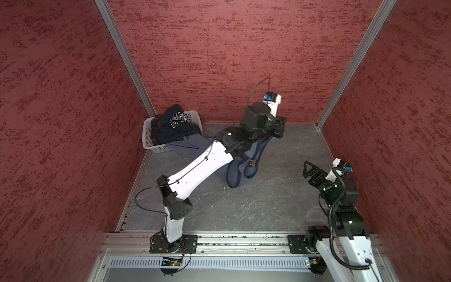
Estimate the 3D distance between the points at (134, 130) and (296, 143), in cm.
100.7
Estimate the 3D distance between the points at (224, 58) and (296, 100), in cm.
53.3
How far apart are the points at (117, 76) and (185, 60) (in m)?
0.344
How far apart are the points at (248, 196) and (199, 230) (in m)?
0.291
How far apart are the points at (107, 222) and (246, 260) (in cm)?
64.7
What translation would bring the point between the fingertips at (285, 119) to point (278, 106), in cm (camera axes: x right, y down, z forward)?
-5.2, -3.3, -8.3
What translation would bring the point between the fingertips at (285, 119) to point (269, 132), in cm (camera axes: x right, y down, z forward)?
-8.5, 5.3, -9.4
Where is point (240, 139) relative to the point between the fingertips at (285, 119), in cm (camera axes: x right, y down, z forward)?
-18.0, 7.6, -17.2
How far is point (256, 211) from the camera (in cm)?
85.2
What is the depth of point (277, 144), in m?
1.135
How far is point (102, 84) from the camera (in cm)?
74.3
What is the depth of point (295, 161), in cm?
104.9
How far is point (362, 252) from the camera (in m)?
0.464
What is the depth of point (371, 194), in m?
0.819
